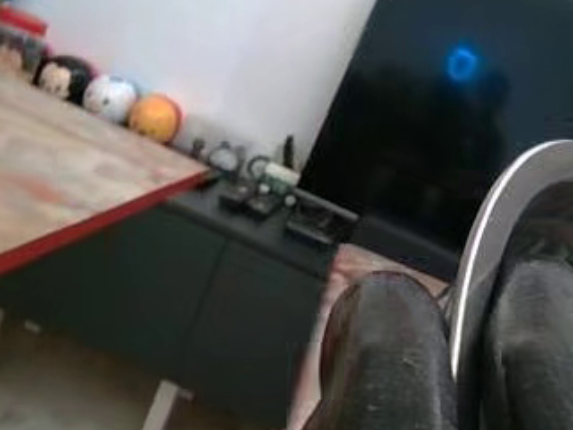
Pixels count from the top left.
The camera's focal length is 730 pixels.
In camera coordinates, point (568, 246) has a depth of 0.169 m.
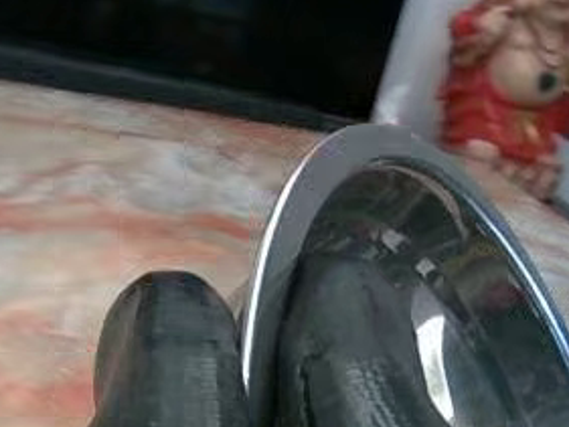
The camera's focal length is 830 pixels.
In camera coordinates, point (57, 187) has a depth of 0.643 m.
